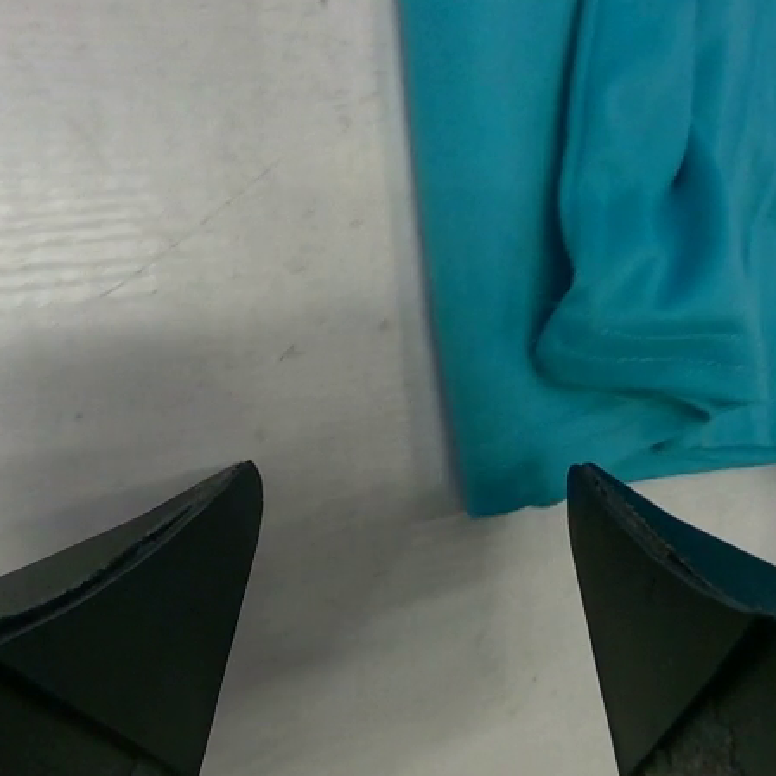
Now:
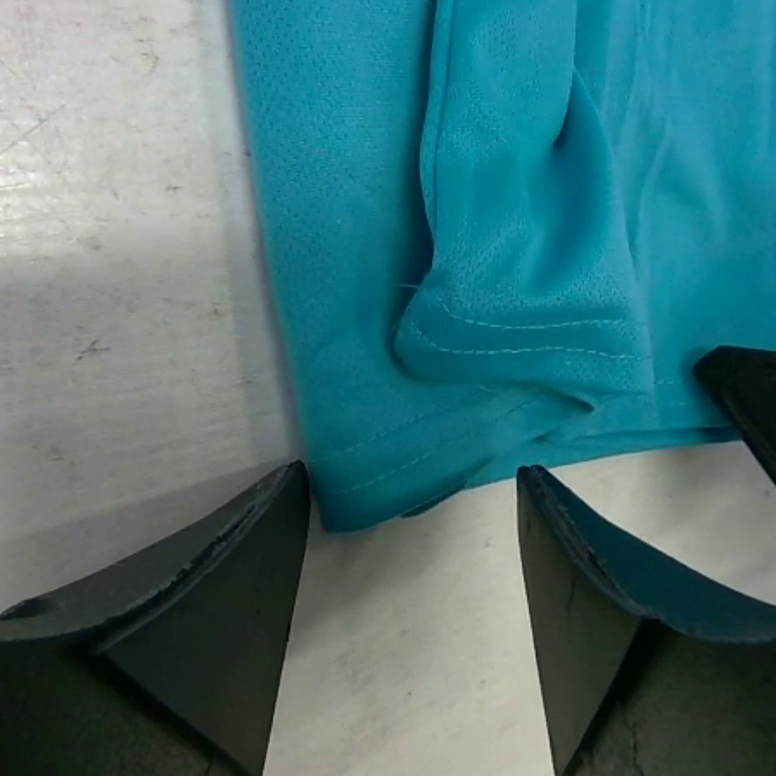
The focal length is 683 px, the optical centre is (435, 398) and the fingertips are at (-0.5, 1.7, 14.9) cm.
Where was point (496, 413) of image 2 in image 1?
[620, 421]
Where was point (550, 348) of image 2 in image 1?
[673, 358]
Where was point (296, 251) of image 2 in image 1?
[453, 272]
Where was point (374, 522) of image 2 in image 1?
[508, 510]
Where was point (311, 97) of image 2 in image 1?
[470, 146]
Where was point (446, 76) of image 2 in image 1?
[582, 127]
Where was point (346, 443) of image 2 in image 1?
[488, 439]
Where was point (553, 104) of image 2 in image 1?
[673, 148]
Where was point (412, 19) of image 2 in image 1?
[552, 80]
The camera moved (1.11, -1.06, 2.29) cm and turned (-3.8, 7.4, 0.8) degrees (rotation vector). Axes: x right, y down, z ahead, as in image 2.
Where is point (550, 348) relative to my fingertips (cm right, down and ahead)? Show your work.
In image 1: (673, 358)
Lens distortion: small
Without the rotation = (673, 358) rotated by (3.8, -7.4, -0.8) degrees = (578, 312)
Shift in y = 312 - 348 = -36 px
Pixels from centre = 312 - 398 = -86 px
Depth = (focal length · move down - pixels from centre · move ahead) / shift = (683 · (-1.06) - (-86) · 2.29) / (-36) = (-723.98 - (-196.94)) / (-36) = -527.04 / (-36) = 14.6 cm
Right of the camera = (x - centre x) · depth / focal length = (550 - 435) · 14.6 / 683 = 2.5 cm
Down from the camera = (y - centre y) · depth / focal length = (348 - 398) · 14.6 / 683 = -1.1 cm
Offset = (right, down, depth) - fingertips = (2.5, -1.1, 14.6) - (-0.5, 1.7, 14.9) = (3.0, -2.8, -0.3) cm
Would the fingertips close on that exact spot? no
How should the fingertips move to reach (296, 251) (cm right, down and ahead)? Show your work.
In image 1: (453, 272)
Lens distortion: small
Without the rotation = (453, 272) rotated by (3.8, -7.4, -0.8) degrees = (362, 224)
Shift in x = 362 - 296 = 66 px
Pixels from centre = 362 - 435 = -73 px
Depth = (focal length · move right - pixels from centre · move ahead) / shift = (683 · 1.11 - (-73) · 2.29) / 66 = (758.13 - (-167.17)) / 66 = 925.3 / 66 = 14.0 cm
Right of the camera = (x - centre x) · depth / focal length = (296 - 435) · 14.0 / 683 = -2.8 cm
Down from the camera = (y - centre y) · depth / focal length = (251 - 398) · 14.0 / 683 = -3.0 cm
Offset = (right, down, depth) - fingertips = (-2.8, -3.0, 14.0) - (-0.5, 1.7, 14.9) = (-2.3, -4.7, -0.9) cm
Would the fingertips close on that exact spot? no
